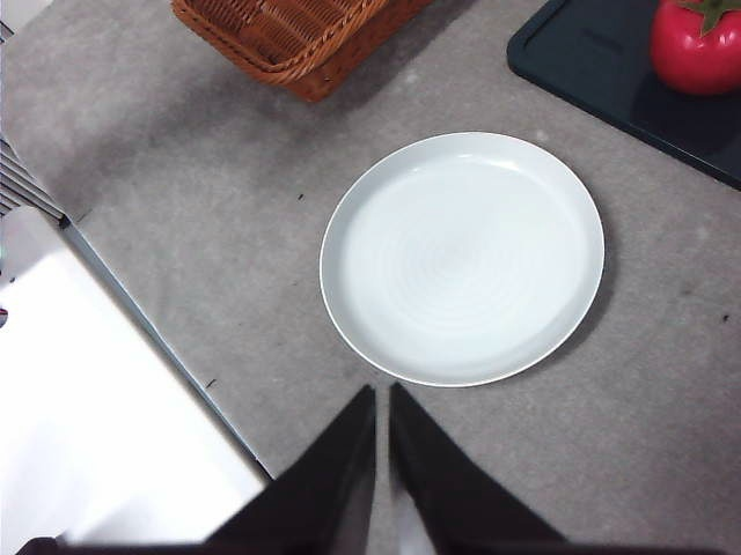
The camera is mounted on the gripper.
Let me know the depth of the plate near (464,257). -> 354 mm
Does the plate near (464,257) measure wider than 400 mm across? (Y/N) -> N
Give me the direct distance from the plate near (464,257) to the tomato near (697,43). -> 190 mm
